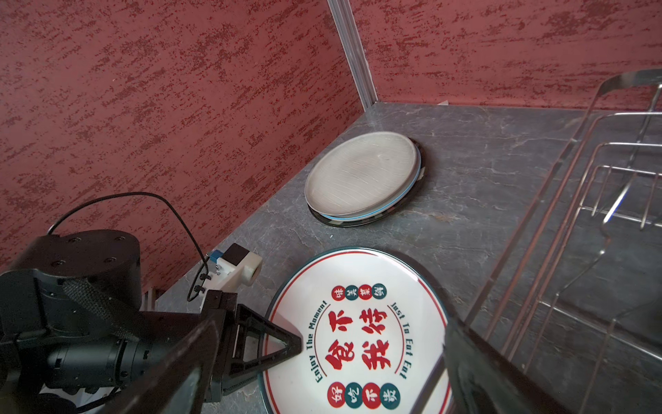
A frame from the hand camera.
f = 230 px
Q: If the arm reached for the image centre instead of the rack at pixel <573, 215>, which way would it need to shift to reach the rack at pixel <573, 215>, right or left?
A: Right
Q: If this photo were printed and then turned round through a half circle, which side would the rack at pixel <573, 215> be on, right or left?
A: Left
